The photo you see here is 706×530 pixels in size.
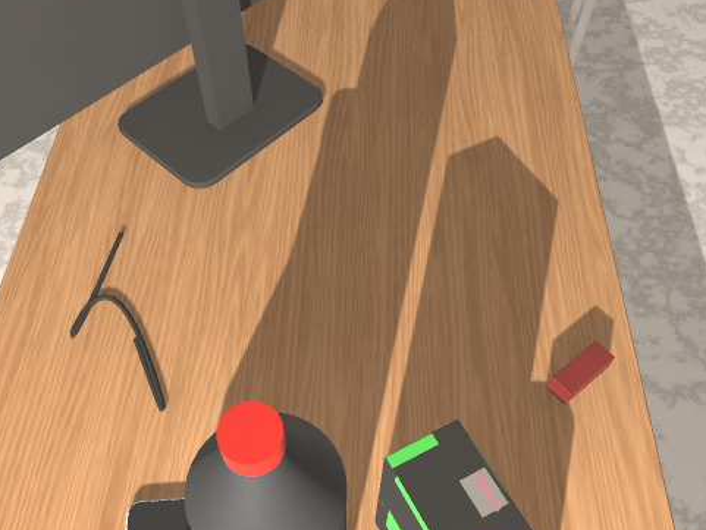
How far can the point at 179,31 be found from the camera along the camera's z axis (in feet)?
2.44

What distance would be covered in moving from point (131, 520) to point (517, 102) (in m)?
0.66

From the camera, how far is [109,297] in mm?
707

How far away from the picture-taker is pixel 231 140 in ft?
2.74

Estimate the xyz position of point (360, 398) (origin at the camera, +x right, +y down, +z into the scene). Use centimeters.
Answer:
(0.7, 12.6, 65.3)

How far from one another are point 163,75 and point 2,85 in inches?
12.57

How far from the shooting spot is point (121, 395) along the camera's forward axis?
650mm

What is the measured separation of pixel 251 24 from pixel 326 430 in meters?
0.61

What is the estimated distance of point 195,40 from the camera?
75.1 cm

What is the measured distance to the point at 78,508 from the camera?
58.7cm

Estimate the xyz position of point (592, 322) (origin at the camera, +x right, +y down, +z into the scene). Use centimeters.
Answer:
(23.9, 5.8, 70.6)

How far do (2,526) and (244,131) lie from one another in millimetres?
499

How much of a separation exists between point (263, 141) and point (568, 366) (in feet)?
1.42

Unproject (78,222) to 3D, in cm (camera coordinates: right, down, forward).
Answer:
(-30.9, -4.8, 77.2)

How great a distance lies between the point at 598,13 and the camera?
2383 mm

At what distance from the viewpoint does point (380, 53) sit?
0.95 m

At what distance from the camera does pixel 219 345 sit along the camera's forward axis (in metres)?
0.68
